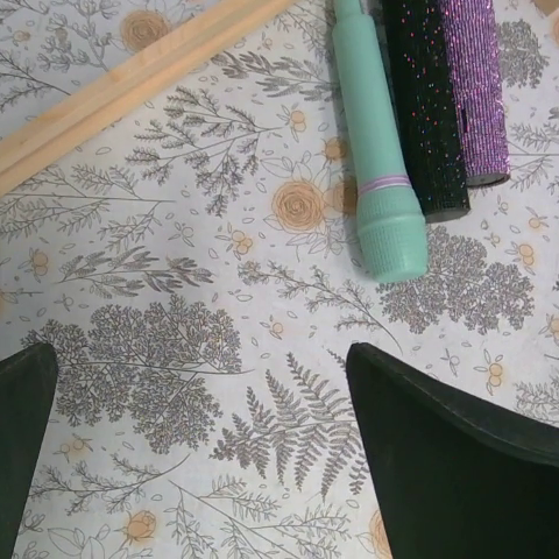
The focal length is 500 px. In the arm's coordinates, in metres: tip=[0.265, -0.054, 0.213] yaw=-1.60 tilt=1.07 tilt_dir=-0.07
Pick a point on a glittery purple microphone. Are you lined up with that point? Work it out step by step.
Glittery purple microphone: at (482, 49)
Going straight down, the gripper lands at: (185, 368)
Error right in the picture ≈ 0.216 m
Error up in the picture ≈ 0.233 m
Picture right, in the arm's axes = (cos(yaw), sin(yaw)) = (cos(-1.60), sin(-1.60)) = (-0.029, -1.000)
Picture up, in the arm's axes = (-sin(yaw), cos(yaw)) = (1.000, -0.029)
Move = error right × picture right + error up × picture up = 0.216 × (-0.029, -1.000) + 0.233 × (1.000, -0.029) = (0.227, -0.223) m
Target = tip + move = (0.265, -0.054) + (0.227, -0.223) = (0.492, -0.277) m
Length of the move = √(0.227² + (-0.223)²) = 0.318 m
Lined up (within 0.02 m)? 0.318 ≥ 0.02, so no
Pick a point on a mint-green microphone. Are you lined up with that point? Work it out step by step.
Mint-green microphone: at (389, 212)
Going straight down, the gripper lands at: (185, 368)
Error right in the picture ≈ 0.133 m
Error up in the picture ≈ 0.102 m
Picture right, in the arm's axes = (cos(yaw), sin(yaw)) = (cos(-1.60), sin(-1.60)) = (-0.029, -1.000)
Picture up, in the arm's axes = (-sin(yaw), cos(yaw)) = (1.000, -0.029)
Move = error right × picture right + error up × picture up = 0.133 × (-0.029, -1.000) + 0.102 × (1.000, -0.029) = (0.098, -0.136) m
Target = tip + move = (0.265, -0.054) + (0.098, -0.136) = (0.363, -0.190) m
Length of the move = √(0.098² + (-0.136)²) = 0.168 m
Lined up (within 0.02 m)? 0.168 ≥ 0.02, so no
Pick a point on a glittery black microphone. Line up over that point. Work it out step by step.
Glittery black microphone: at (424, 110)
Going straight down, the gripper lands at: (185, 368)
Error right in the picture ≈ 0.170 m
Error up in the picture ≈ 0.185 m
Picture right, in the arm's axes = (cos(yaw), sin(yaw)) = (cos(-1.60), sin(-1.60)) = (-0.029, -1.000)
Picture up, in the arm's axes = (-sin(yaw), cos(yaw)) = (1.000, -0.029)
Move = error right × picture right + error up × picture up = 0.170 × (-0.029, -1.000) + 0.185 × (1.000, -0.029) = (0.180, -0.175) m
Target = tip + move = (0.265, -0.054) + (0.180, -0.175) = (0.445, -0.229) m
Length of the move = √(0.180² + (-0.175)²) = 0.251 m
Lined up before moving (within 0.02 m)? 0.251 ≥ 0.02, so no
